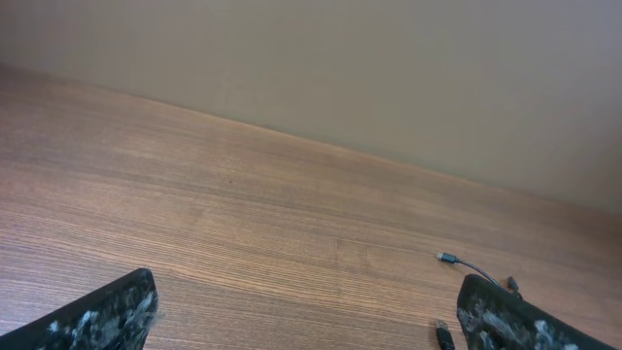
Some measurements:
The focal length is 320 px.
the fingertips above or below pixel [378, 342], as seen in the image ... above
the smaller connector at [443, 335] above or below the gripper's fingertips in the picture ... below
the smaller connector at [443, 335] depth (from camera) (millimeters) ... 305
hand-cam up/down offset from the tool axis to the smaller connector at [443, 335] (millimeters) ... 202 down
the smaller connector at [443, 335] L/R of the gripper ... right
